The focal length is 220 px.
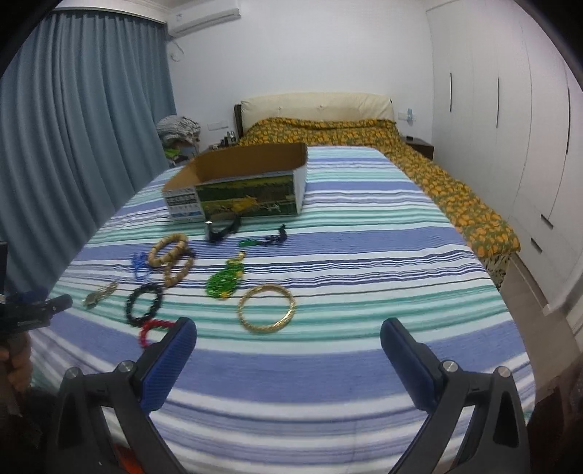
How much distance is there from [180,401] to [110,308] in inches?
8.21

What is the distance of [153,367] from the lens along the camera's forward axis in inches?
2.63

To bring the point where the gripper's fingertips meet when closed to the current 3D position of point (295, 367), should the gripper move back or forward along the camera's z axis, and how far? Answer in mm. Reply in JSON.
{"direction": "forward", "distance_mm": 64}

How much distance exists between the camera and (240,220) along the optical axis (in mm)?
397

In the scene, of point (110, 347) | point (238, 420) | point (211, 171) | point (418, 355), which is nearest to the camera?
point (418, 355)

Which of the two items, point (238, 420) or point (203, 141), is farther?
point (203, 141)

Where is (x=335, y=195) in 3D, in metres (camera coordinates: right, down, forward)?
(0.097, -0.115, 0.439)

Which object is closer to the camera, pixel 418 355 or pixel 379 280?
pixel 418 355

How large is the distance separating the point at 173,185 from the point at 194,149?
2.186m

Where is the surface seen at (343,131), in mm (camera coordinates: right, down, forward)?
(542, -1171, 1901)

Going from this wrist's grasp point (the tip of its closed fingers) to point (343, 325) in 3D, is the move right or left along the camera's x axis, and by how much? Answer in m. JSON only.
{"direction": "right", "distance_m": 0.058}

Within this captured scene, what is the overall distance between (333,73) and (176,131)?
5.851ft

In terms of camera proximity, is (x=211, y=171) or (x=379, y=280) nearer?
(x=379, y=280)

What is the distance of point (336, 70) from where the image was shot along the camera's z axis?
1767mm

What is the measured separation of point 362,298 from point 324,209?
0.683 feet

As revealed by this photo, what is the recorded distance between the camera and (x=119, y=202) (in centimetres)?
137.4

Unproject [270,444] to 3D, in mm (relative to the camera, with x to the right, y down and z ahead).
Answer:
(-13, 159, 134)

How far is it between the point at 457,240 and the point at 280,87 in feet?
7.957

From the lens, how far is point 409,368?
0.074m

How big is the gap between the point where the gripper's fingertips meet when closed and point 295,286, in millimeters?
144

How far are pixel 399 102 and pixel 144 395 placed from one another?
2.912 m

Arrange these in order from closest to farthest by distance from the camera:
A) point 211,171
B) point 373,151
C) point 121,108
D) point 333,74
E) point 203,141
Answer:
point 211,171 → point 373,151 → point 121,108 → point 333,74 → point 203,141

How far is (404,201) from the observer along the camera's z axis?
402 mm

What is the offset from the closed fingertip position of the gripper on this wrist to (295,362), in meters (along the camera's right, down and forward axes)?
(0.007, 0.069, 0.068)

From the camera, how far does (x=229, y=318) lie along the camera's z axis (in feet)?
0.804

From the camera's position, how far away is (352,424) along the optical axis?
0.141 metres

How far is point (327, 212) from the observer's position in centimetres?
39.4
